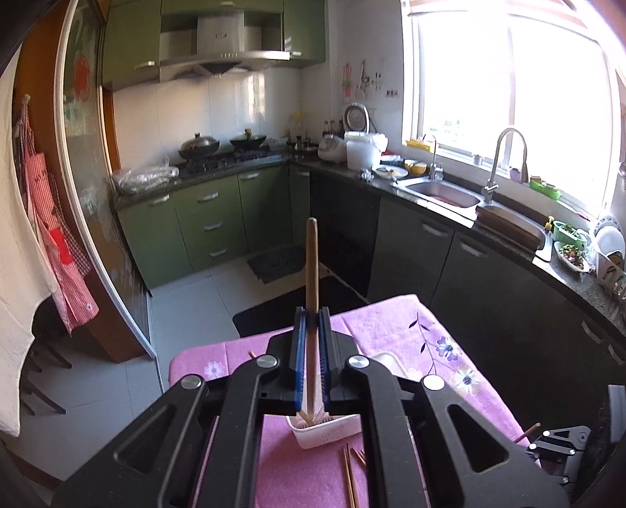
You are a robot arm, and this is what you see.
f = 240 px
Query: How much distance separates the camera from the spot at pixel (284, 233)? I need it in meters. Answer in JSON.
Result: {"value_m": 2.013}
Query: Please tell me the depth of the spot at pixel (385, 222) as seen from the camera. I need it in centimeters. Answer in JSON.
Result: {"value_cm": 110.9}
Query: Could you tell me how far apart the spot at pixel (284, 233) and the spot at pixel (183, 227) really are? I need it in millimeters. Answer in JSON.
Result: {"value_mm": 843}
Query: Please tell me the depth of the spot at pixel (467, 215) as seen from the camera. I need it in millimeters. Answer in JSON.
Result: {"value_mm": 814}
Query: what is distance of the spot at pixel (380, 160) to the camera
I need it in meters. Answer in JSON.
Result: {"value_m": 1.303}
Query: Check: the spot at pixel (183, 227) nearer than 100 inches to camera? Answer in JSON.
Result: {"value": true}
